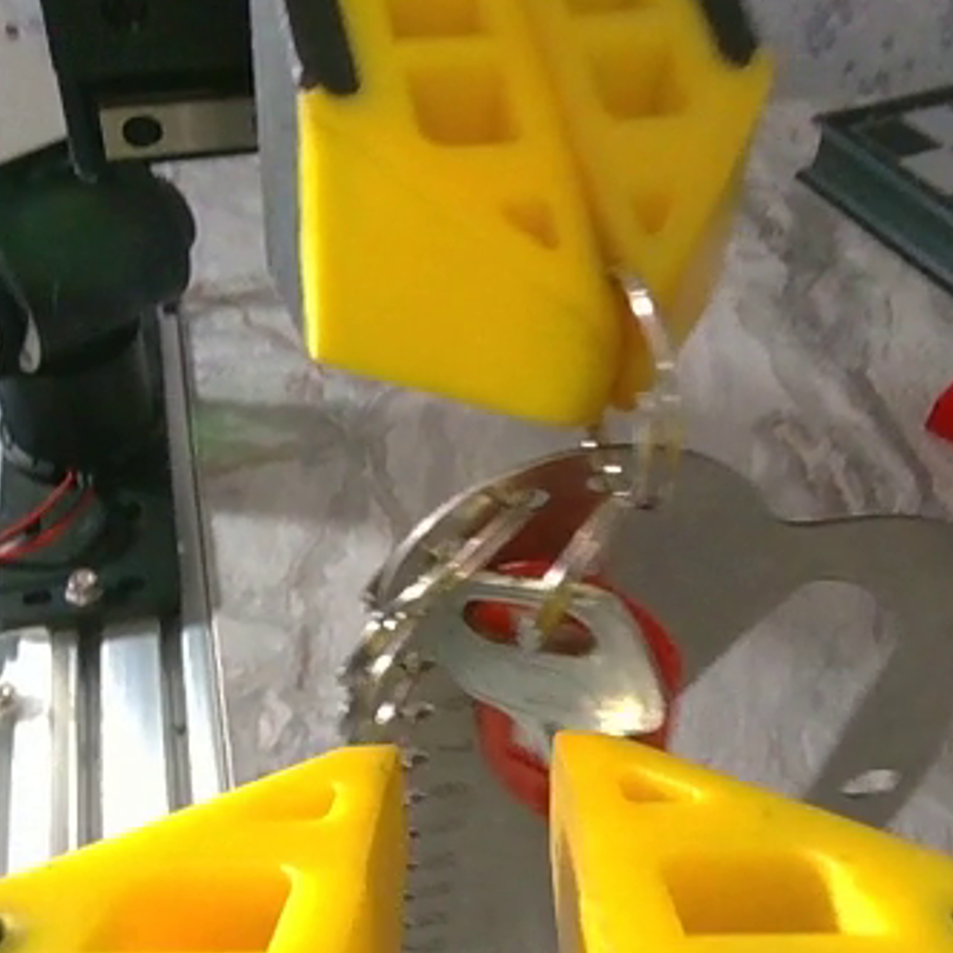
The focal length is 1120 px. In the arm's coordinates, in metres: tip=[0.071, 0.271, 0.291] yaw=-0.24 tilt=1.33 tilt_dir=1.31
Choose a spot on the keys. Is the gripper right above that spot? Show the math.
Keys: pixel (550, 645)
Going straight down, the gripper lands: below the picture
Offset right in the picture ≈ 0.008 m
Offset up in the picture ≈ 0.022 m
Picture right, in the arm's axes = (cos(yaw), sin(yaw)) = (cos(-0.24), sin(-0.24)) = (0.971, -0.238)
Picture up, in the arm's axes = (-sin(yaw), cos(yaw)) = (0.238, 0.971)
Move = offset right × picture right + offset up × picture up = 0.008 × (0.971, -0.238) + 0.022 × (0.238, 0.971) = (0.013, 0.019) m
New position = tip + move = (0.071, 0.271) + (0.013, 0.019) = (0.084, 0.290) m
Distance to move = √(0.013² + 0.019²) = 0.023 m
Lined up (within 0.02 m)? 0.023 ≥ 0.02, so no
